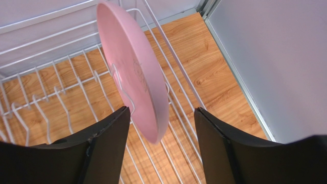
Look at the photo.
> Check whether the dish rack seen at (40,83) lies right of the TCP. Answer in JSON.
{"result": false}
> Would a 80mm advance of the TCP along its approach vector fall short of the dish rack seen at (40,83)? Answer in JSON.
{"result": true}
